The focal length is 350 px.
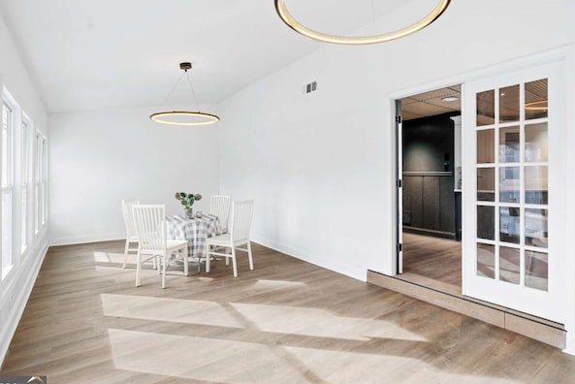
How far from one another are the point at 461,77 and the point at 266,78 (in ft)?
12.4

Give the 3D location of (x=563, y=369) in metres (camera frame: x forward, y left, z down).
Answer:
(2.31, -1.86, 1.20)

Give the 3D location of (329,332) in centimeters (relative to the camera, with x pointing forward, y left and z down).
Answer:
(293, -35, 118)

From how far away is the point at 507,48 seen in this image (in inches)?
114

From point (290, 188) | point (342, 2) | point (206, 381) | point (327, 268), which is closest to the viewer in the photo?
point (206, 381)

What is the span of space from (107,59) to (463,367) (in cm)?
472

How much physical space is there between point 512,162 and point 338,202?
218 cm

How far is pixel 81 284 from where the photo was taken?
4297 millimetres

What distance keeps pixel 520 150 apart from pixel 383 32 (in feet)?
6.75

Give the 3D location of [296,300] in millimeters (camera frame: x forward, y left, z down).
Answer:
(3693, -95, 1147)

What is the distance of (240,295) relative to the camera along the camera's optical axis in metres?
3.86

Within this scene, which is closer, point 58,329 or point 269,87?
point 58,329

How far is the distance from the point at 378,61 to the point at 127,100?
191 inches

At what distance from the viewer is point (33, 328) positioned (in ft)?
10.1

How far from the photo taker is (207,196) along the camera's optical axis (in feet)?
27.3

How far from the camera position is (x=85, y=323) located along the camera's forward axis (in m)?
3.16

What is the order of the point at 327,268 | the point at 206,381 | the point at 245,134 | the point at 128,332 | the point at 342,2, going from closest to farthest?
the point at 206,381
the point at 128,332
the point at 342,2
the point at 327,268
the point at 245,134

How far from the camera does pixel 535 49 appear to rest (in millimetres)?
2712

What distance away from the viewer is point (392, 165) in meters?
3.98

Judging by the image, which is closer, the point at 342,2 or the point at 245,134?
the point at 342,2

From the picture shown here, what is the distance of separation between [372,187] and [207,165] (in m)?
5.10

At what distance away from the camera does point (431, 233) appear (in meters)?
6.98

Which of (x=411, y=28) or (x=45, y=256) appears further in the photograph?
(x=45, y=256)
